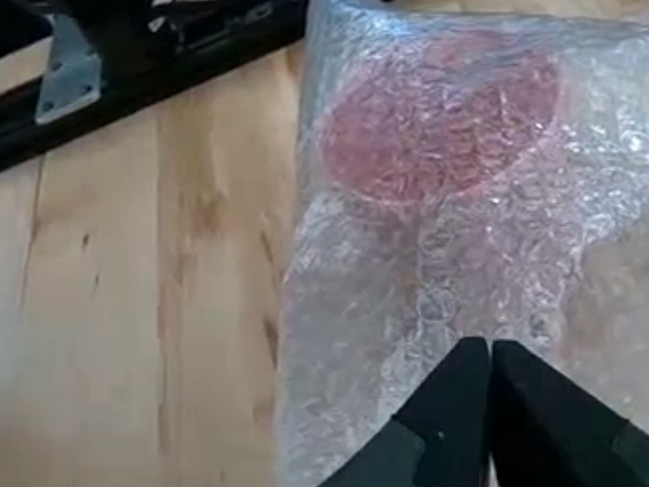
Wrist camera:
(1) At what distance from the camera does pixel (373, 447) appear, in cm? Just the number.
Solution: 6.7
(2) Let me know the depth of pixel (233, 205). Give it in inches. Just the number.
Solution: 15.3
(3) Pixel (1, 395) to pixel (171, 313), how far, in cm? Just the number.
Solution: 9.9
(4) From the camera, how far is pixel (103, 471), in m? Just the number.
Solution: 0.314
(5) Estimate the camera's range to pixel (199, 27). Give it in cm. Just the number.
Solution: 49.7
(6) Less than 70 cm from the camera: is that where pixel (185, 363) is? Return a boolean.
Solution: true
